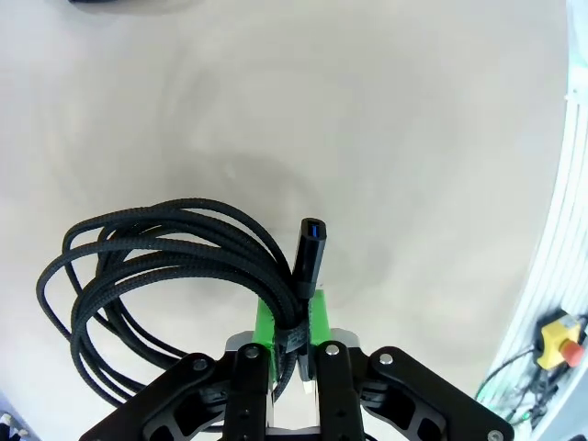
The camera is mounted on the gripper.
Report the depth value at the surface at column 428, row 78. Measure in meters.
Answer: around 0.17 m
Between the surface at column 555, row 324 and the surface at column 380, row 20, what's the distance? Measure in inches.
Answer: around 22 in
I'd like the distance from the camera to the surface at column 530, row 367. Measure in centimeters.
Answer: around 52 cm
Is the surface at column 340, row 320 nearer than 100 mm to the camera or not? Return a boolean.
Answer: false
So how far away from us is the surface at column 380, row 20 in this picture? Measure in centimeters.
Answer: around 16 cm
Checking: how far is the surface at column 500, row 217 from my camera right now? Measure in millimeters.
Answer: around 210 mm
